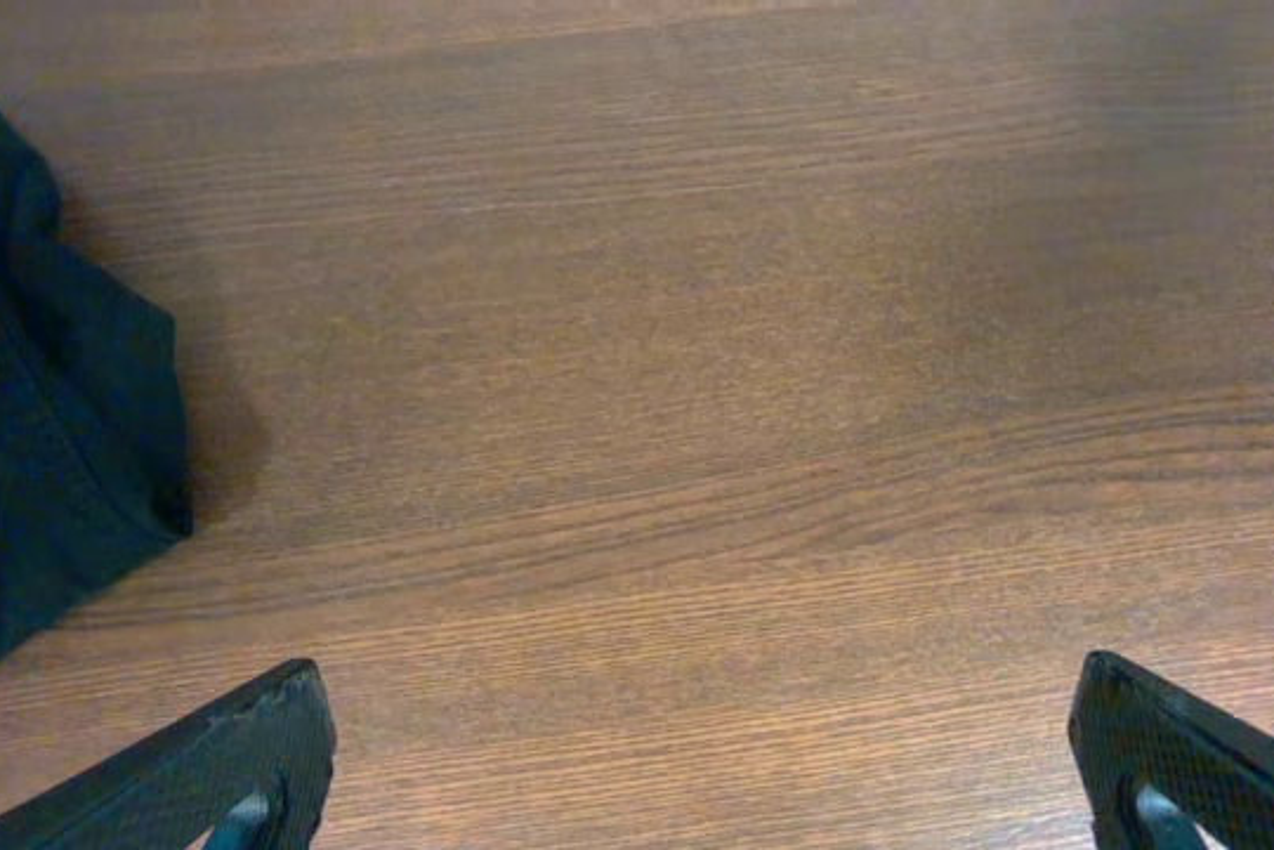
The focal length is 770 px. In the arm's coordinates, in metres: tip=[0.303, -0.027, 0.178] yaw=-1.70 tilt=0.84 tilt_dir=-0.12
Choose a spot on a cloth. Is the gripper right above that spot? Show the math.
Cloth: at (69, 416)
Going straight down, the gripper lands at: (710, 722)
Offset right in the image ≈ -0.225 m
Offset up in the image ≈ 0.098 m
Image right, in the arm's axes = (cos(yaw), sin(yaw)) = (cos(-1.70), sin(-1.70)) = (-0.129, -0.992)
Image up, in the arm's axes = (-sin(yaw), cos(yaw)) = (0.992, -0.129)
Move = offset right · image right + offset up · image up = -0.225 · (-0.129, -0.992) + 0.098 · (0.992, -0.129) = (0.126, 0.211) m
Target = tip + move = (0.303, -0.027) + (0.126, 0.211) = (0.429, 0.184) m
Length of the move = √(0.126² + 0.211²) = 0.246 m
Lined up (within 0.02 m)? 0.246 ≥ 0.02, so no
